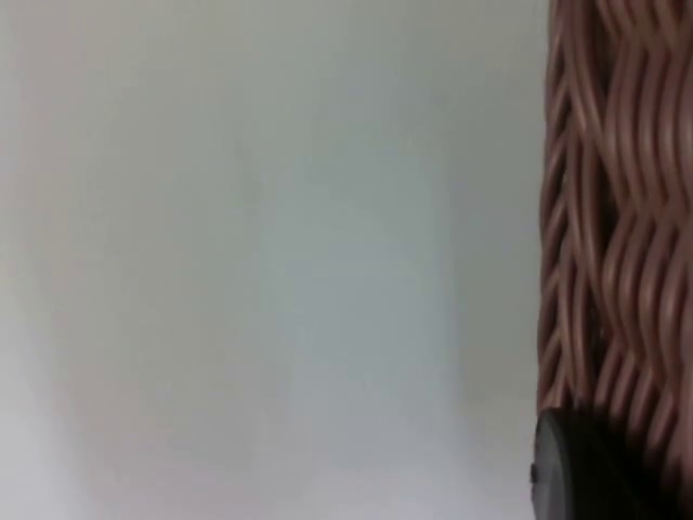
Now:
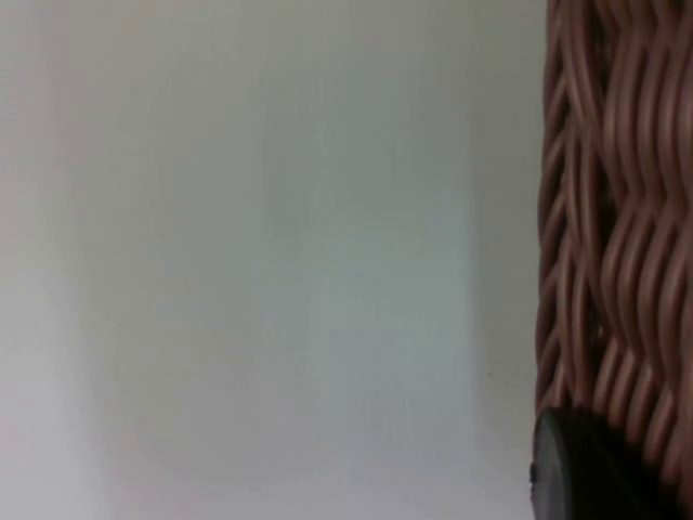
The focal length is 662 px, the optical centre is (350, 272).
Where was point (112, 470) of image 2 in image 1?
out of view
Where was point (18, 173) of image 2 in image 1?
out of view
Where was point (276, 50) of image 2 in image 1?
[154, 505]
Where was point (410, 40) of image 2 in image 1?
[283, 443]
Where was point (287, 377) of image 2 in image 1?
out of view
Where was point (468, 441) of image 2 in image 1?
out of view
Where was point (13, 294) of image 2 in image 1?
out of view
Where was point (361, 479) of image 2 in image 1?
out of view
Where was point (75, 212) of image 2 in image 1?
out of view
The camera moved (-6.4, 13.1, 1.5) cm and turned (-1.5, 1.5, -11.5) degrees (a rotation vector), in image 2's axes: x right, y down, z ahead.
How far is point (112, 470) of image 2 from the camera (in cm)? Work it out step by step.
Same point in image 1: out of view, so can't triangulate
Depth ≈ 22.3 cm
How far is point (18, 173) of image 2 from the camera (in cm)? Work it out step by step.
Same point in image 1: out of view, so can't triangulate
Depth ≈ 19.6 cm
